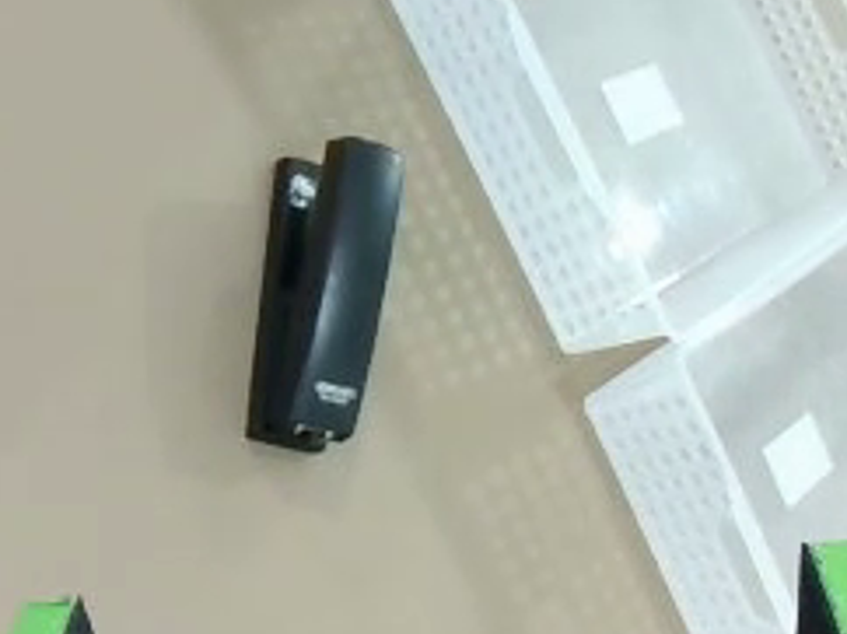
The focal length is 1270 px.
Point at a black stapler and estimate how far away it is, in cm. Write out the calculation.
Pixel: (334, 215)
Edges: (307, 451), (342, 138)
Size in the image = sqrt((342 - 307)**2 + (451 - 138)**2) = 315 px
True size ~ 11.8 cm
Distance = focal length * true size / size in the image = 1270 * 11.8 / 315 = 47.6 cm
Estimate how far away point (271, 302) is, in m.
0.49
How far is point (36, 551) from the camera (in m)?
0.42
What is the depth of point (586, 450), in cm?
56.6
